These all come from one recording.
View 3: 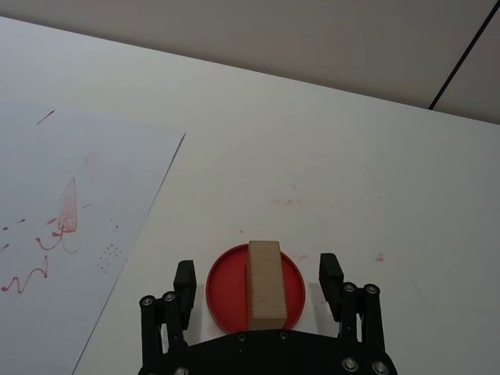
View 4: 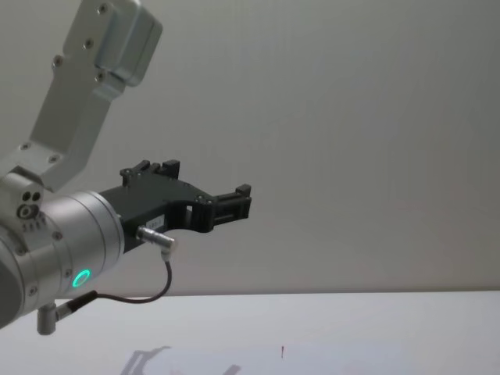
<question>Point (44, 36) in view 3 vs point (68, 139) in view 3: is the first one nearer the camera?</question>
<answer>no</answer>
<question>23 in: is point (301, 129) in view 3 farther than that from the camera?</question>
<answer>no</answer>
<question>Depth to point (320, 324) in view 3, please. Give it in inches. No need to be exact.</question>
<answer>approximately 8 in</answer>
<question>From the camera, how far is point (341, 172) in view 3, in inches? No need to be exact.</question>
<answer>approximately 11 in</answer>
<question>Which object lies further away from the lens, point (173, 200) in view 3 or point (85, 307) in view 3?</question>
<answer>point (173, 200) in view 3</answer>
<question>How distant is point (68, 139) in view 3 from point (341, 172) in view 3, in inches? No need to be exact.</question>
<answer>approximately 10 in</answer>
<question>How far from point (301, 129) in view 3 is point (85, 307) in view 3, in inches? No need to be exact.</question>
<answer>approximately 10 in</answer>
